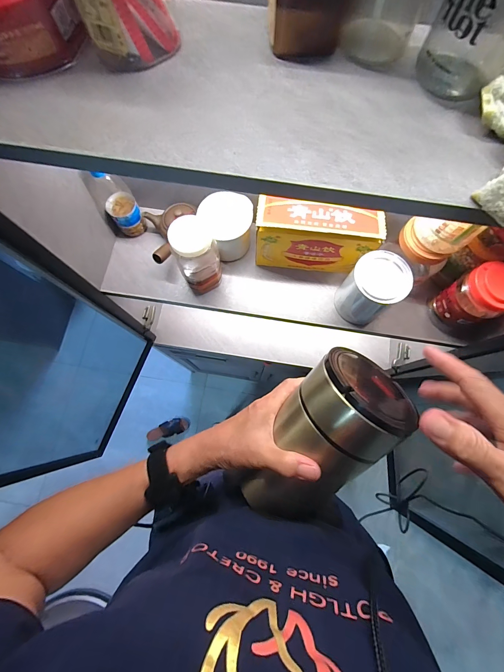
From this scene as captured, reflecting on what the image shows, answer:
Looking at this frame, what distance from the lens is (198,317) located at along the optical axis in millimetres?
979

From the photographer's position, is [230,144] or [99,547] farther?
[99,547]

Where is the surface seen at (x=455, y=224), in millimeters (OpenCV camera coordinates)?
(316, -173, 450)

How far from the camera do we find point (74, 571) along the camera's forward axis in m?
0.290

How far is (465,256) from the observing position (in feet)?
1.771

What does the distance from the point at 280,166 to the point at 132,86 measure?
0.564 ft

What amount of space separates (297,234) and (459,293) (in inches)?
12.44

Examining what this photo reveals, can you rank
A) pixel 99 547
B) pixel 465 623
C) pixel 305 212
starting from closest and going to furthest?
1. pixel 99 547
2. pixel 305 212
3. pixel 465 623

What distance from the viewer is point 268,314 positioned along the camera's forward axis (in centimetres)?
61.7

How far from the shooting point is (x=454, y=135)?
10.68 inches

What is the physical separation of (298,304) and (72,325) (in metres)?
1.643

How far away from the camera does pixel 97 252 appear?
60.2cm

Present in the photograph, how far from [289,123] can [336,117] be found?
4.5 cm

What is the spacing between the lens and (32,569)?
25.5 cm

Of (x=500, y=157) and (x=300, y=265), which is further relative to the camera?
(x=300, y=265)

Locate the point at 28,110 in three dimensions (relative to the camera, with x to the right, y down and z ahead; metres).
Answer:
(-0.212, -0.214, 0.276)

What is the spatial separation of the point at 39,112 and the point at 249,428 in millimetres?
369

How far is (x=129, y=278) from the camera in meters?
0.638

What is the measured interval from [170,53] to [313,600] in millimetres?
500

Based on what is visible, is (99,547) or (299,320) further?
(299,320)

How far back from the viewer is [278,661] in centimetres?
15.7

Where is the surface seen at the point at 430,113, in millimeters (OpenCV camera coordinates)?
(171, -213, 277)

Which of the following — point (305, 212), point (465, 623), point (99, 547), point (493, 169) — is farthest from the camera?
point (465, 623)
